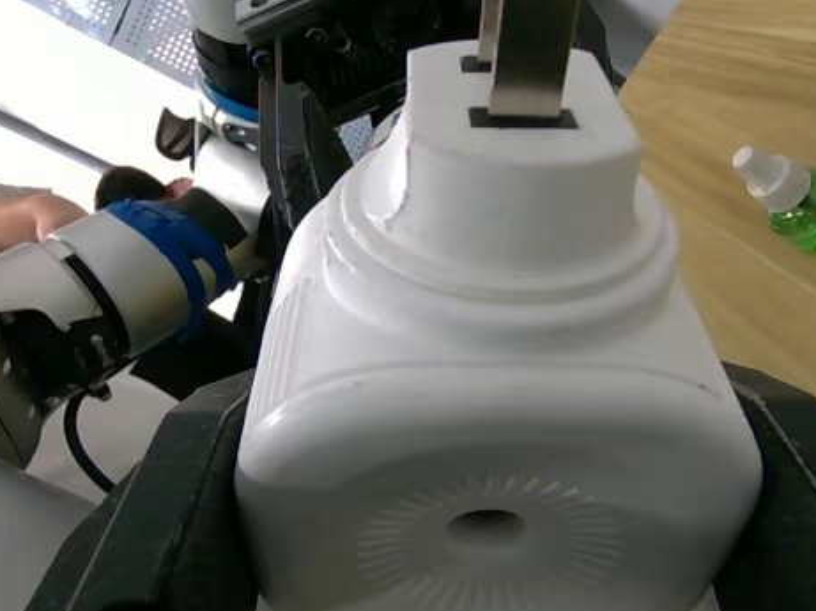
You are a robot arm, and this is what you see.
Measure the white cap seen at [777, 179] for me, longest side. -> Roughly 46 mm at its longest.
